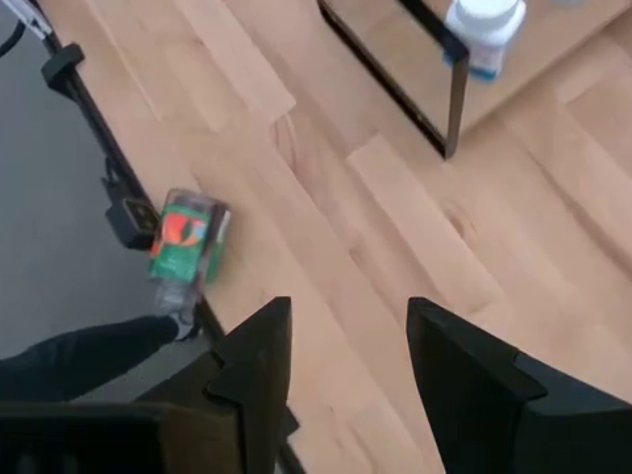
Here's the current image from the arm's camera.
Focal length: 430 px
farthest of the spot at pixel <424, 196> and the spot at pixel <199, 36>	the spot at pixel <199, 36>
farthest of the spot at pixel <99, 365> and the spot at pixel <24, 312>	the spot at pixel <24, 312>
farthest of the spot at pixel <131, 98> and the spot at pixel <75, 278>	the spot at pixel <75, 278>
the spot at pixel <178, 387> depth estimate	6.1 cm
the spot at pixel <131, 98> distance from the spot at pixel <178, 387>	51.8 cm
